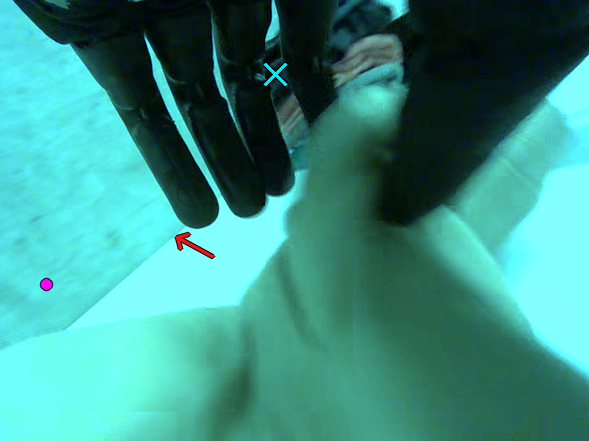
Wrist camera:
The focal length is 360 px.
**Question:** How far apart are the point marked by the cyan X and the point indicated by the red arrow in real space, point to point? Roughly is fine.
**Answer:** 37 centimeters

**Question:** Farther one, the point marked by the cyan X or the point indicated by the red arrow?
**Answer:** The point indicated by the red arrow

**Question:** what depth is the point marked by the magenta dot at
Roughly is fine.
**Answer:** 57 centimeters

